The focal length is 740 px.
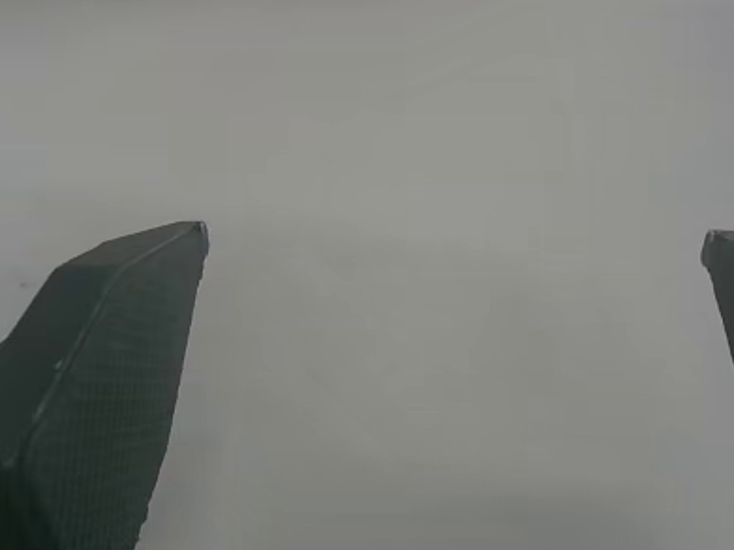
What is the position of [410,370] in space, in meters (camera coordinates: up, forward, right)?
(-0.015, 0.119, 0.007)

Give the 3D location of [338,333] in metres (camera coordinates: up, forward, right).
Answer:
(-0.009, 0.121, -0.004)

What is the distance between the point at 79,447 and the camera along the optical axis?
0.07 metres

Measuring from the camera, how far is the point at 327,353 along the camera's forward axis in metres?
0.12

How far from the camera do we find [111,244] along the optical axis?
8.6 centimetres

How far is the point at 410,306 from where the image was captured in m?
0.13

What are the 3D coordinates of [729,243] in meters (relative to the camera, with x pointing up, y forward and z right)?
(0.004, 0.093, 0.047)

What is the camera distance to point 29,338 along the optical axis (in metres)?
0.07

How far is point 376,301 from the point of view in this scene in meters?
0.13

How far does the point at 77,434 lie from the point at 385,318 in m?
0.06

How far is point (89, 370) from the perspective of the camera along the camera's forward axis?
6.9 centimetres

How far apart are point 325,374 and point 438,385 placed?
0.70 inches

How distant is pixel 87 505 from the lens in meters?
0.07

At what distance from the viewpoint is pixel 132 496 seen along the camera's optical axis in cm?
7.7

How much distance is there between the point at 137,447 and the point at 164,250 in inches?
0.88
